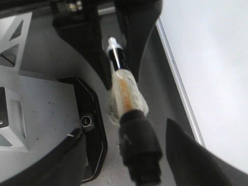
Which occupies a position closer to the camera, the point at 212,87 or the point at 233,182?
the point at 233,182

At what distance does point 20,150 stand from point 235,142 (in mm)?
484

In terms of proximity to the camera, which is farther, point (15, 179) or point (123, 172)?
point (123, 172)

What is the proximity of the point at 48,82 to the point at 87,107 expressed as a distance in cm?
30.6

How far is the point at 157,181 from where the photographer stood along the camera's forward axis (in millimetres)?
89

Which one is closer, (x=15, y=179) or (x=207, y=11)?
(x=15, y=179)

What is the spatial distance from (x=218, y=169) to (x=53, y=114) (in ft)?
2.224

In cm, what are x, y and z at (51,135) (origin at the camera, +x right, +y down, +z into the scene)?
(-23.8, 13.9, 64.3)

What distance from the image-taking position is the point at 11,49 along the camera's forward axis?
1.645ft

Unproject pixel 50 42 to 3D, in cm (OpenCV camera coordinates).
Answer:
(-44.3, -30.6, 117.4)

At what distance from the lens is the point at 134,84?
0.136 metres

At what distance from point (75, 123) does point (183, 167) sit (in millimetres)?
783

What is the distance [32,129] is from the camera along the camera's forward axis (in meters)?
0.564

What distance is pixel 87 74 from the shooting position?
3.743ft

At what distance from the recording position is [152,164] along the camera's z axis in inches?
3.50

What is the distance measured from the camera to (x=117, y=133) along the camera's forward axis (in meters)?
1.074

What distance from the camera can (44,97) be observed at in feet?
2.175

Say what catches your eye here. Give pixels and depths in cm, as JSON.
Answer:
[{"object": "black base plate", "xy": [93, 130], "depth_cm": 93.3}, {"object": "tape-wrapped marker", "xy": [124, 94], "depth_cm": 12.7}]
